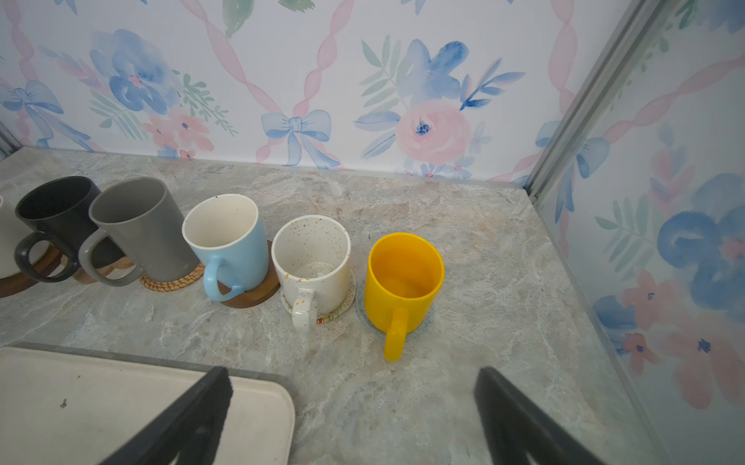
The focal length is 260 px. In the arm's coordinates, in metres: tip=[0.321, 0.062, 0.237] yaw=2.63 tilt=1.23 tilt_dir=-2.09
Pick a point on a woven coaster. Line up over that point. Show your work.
Woven coaster: at (342, 309)
Spot straight below the gripper: (344, 457)
Offset right in the picture: about -0.005 m
Offset up in the picture: about 0.145 m
Picture right, in the arm's axes = (cos(yaw), sin(yaw)) = (cos(2.63), sin(2.63)) = (-0.872, 0.490)
Picture up, in the arm's axes = (-sin(yaw), cos(yaw)) = (-0.490, -0.872)
Move = offset right * picture right + offset up * picture up = -0.005 * (-0.872, 0.490) + 0.145 * (-0.490, -0.872) = (-0.067, -0.129) m
New position = tip + move = (0.321, 0.062) + (-0.067, -0.129) = (0.254, -0.067) m
Length of the move = sqrt((-0.067)^2 + (-0.129)^2) = 0.145 m
Lined up to begin with (within 0.02 m)? 0.145 >= 0.02, so no
